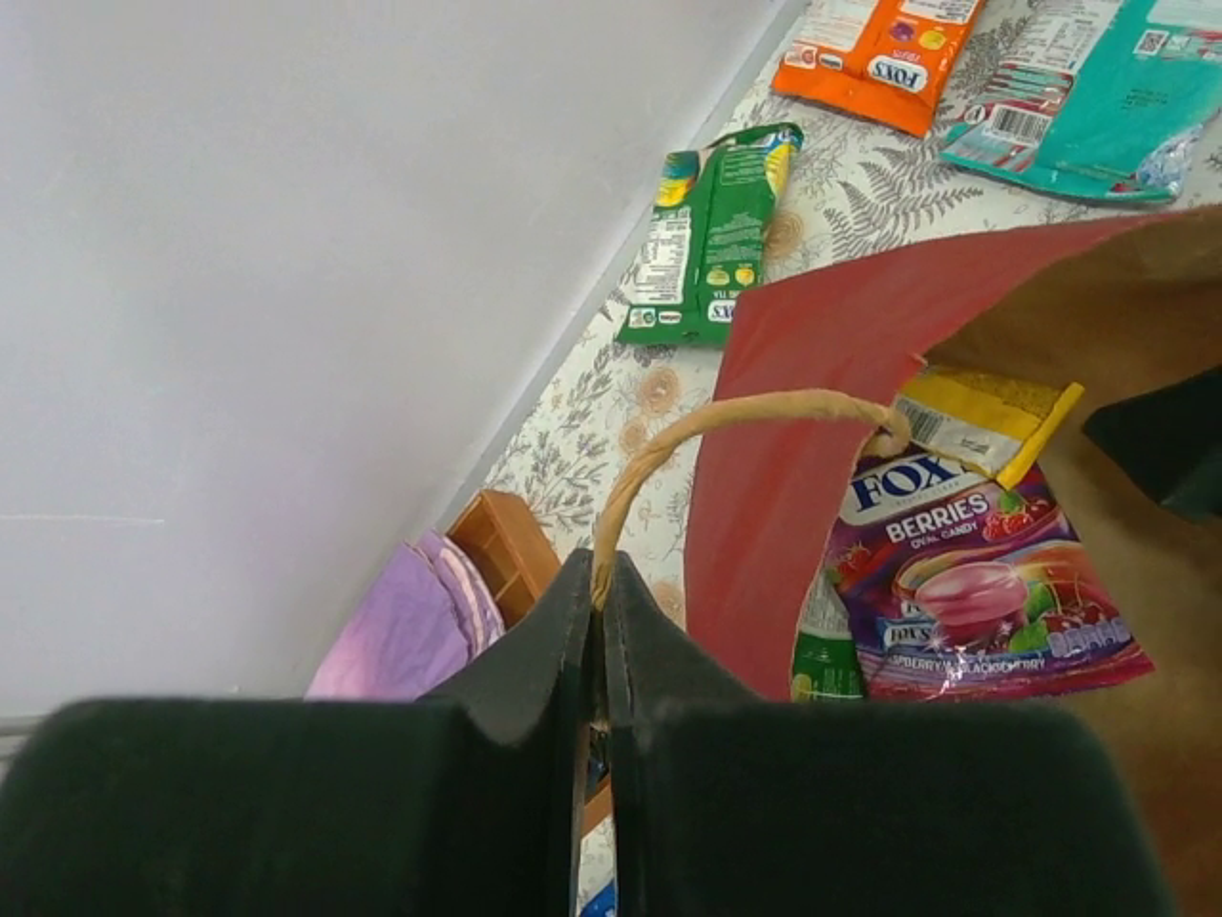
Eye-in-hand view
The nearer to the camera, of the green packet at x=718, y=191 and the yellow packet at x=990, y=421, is the yellow packet.
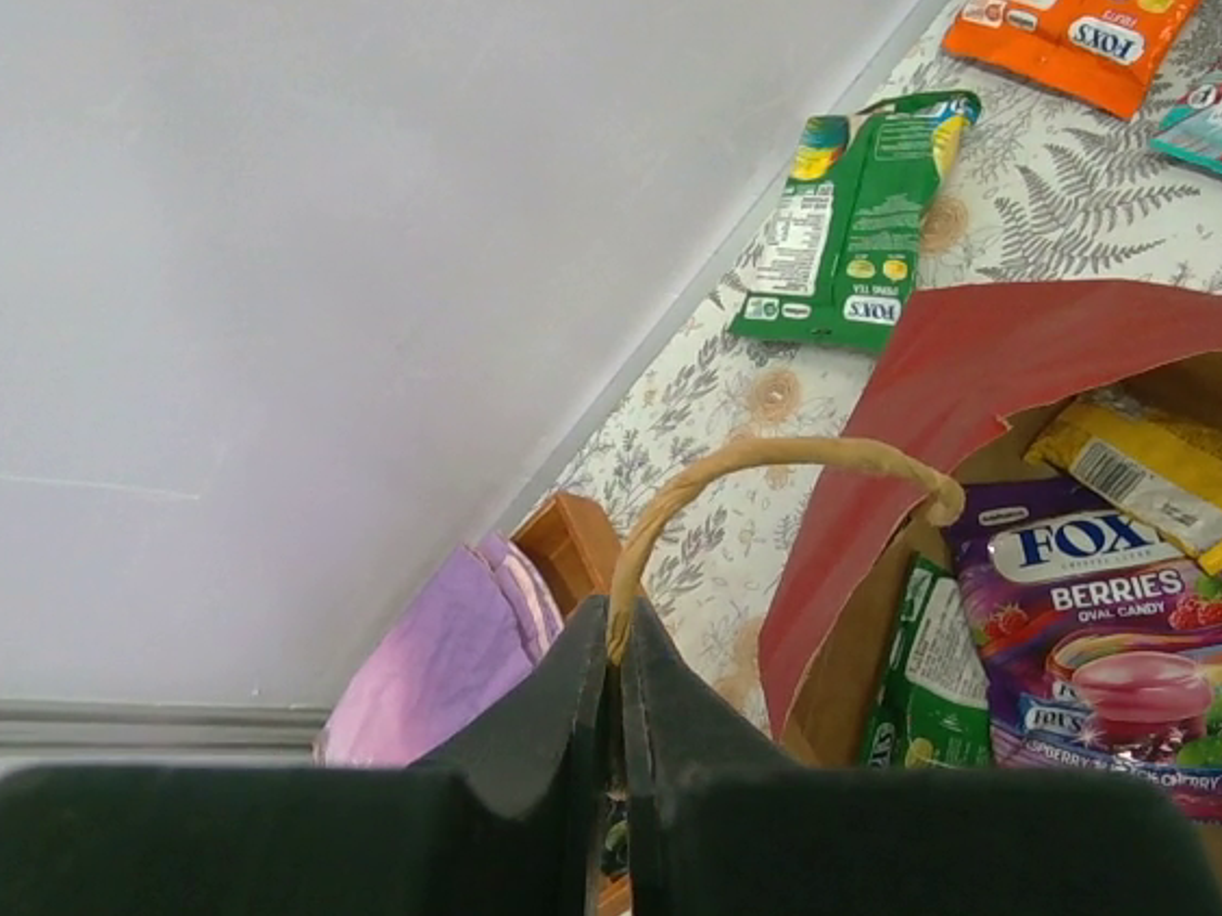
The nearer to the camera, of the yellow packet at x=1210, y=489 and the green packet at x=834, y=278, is the yellow packet.
